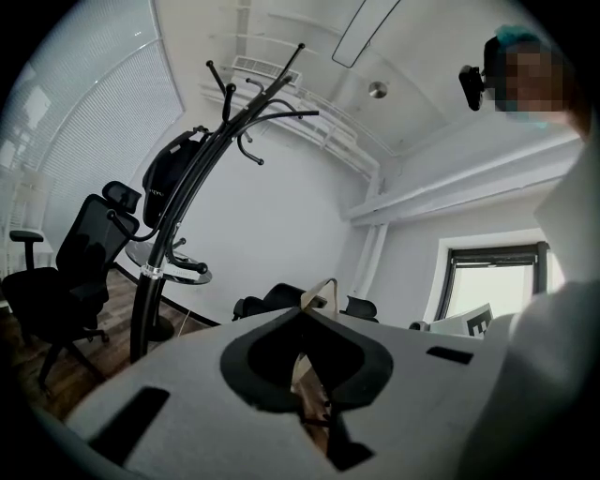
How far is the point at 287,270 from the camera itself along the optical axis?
1687 mm

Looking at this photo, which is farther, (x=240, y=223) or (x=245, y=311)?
(x=240, y=223)

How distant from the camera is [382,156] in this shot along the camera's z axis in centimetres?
179.9

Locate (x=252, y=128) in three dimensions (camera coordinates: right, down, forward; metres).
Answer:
(-0.729, -1.674, 1.777)

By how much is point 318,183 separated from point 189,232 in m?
1.785

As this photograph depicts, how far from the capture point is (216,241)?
1507mm

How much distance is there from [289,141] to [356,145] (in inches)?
39.12

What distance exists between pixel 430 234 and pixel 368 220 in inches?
29.10

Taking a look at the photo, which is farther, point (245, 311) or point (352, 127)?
point (352, 127)

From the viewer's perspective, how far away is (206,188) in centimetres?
152.8

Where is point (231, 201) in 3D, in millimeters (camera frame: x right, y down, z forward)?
(-851, -461, 1604)

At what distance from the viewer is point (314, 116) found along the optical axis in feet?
4.831

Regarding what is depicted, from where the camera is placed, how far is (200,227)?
1470 mm

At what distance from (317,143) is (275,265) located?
171.9cm

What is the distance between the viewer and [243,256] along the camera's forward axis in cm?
157.1

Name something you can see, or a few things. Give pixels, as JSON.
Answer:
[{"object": "black backpack", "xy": [168, 183]}]

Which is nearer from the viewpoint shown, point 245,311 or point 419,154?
point 245,311

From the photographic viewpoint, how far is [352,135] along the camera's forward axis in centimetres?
159.9
